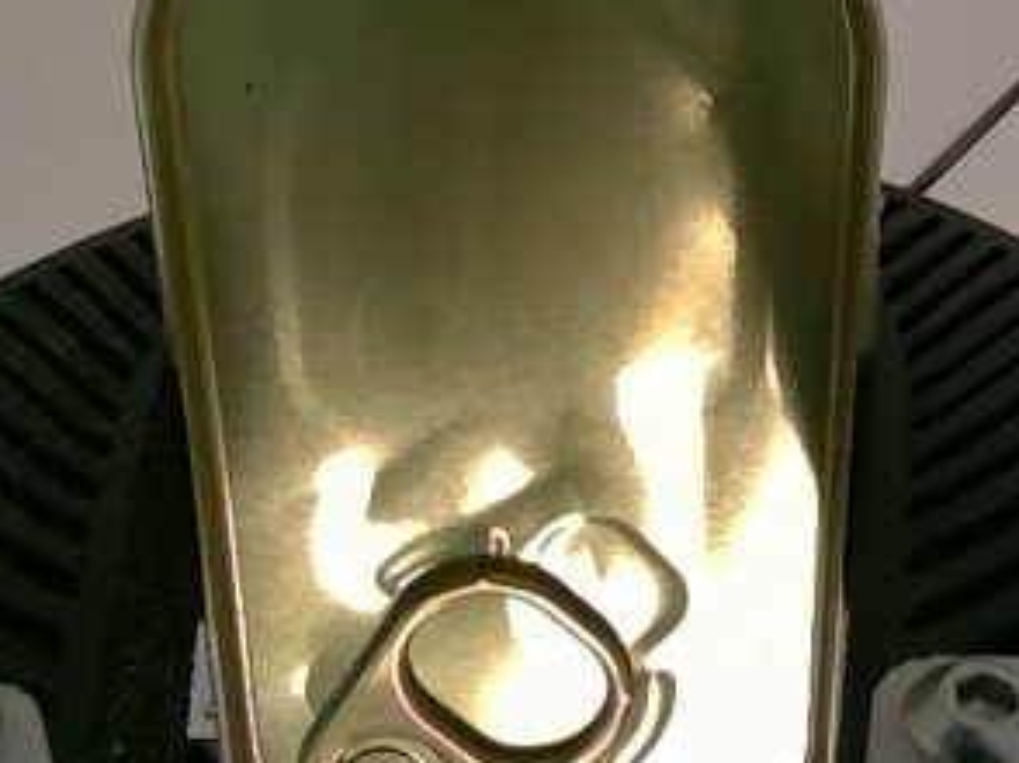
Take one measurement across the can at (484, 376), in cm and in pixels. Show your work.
Actual size ≈ 5.2 cm
Opposite edges: (181, 376), (850, 376)
Size in pixels = 850 - 181 = 669 px
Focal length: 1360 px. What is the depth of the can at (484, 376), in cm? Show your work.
Depth = focal length × actual size / size in pixels = 1360 × 5.2 / 669 = 10.6 cm
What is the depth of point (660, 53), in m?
0.102
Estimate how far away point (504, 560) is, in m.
0.111
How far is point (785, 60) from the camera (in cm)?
10.2
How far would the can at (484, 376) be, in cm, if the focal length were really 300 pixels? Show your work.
Depth = focal length × actual size / size in pixels = 300 × 5.2 / 669 = 2.3 cm
